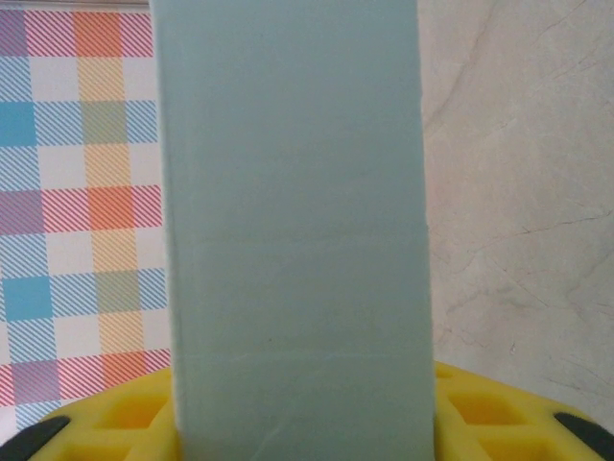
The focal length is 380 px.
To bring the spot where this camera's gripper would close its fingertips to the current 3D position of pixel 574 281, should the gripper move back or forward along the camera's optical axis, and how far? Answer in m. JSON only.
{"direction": "forward", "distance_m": 0.133}

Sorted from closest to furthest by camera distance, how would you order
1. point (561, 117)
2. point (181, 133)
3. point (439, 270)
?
point (181, 133), point (561, 117), point (439, 270)

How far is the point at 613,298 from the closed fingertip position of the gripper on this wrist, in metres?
0.20

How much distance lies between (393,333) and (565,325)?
23.3 centimetres

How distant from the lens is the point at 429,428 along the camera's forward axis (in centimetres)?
6.3

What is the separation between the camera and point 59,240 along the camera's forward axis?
0.76 metres

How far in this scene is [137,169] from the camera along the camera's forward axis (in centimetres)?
77.8

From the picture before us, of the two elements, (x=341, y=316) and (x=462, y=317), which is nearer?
(x=341, y=316)

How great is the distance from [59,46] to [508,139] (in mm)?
846

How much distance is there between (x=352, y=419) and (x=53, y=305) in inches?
34.85

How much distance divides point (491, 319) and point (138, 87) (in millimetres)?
771

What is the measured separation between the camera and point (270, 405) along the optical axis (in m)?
0.06

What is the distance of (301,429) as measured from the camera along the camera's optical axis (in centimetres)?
6.0

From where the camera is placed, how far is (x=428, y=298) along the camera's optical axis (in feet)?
0.20

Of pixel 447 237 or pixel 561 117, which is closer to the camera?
pixel 561 117

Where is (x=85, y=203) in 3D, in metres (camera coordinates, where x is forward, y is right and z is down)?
(0.765, -0.443, -0.059)

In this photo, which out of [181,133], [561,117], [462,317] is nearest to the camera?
[181,133]

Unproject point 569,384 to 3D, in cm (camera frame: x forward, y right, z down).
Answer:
(23.3, 16.7, 9.5)

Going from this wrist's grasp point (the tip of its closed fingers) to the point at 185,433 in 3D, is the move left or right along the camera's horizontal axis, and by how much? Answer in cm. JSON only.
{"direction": "left", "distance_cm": 2.1}

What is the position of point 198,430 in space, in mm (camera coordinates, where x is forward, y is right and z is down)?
(60, -17, 32)

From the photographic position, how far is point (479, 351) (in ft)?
1.07

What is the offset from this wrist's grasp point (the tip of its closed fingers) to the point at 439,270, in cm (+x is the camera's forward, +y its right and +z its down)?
(29.3, 13.9, 0.4)

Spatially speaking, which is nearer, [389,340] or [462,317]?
[389,340]

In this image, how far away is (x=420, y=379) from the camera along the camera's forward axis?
0.06 m

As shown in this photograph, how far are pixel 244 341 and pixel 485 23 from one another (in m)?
0.33

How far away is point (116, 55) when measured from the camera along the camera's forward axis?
0.76 m
